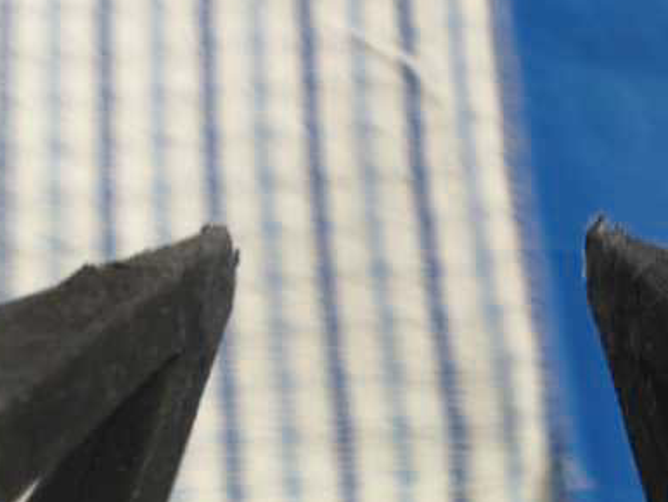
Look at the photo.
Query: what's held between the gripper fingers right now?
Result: nothing
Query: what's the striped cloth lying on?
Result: a blue surface
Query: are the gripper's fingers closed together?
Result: No, they're spread apart.
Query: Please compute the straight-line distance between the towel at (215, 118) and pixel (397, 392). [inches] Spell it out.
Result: three inches
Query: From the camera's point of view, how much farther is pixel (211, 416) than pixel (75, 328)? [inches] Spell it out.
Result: six inches
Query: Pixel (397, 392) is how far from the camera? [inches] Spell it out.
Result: eleven inches
